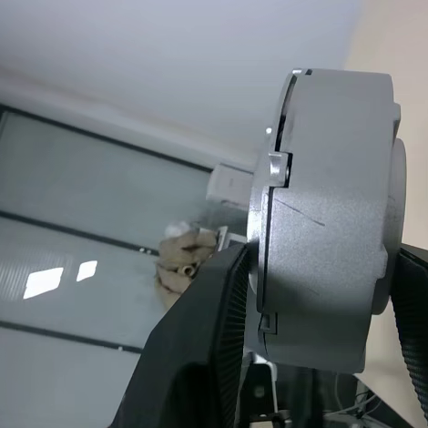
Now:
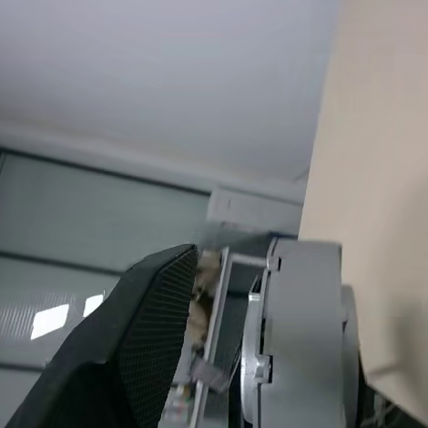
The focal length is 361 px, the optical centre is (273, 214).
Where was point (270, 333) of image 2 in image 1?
moved
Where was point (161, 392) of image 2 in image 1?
on the gripper
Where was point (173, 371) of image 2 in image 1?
on the gripper
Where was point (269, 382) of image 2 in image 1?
moved
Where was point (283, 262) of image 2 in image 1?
moved
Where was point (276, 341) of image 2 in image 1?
moved
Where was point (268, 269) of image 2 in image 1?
moved
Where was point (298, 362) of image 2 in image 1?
moved
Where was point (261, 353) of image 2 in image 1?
moved
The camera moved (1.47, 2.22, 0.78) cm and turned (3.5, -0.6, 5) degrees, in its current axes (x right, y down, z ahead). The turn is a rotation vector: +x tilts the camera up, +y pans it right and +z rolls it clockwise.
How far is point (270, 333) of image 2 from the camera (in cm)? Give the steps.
In image 1: it moved, so can't triangulate
Depth ≈ 10.9 cm
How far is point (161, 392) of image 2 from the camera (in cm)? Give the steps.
In image 1: it moves with the camera, so can't triangulate
Depth ≈ 7.2 cm
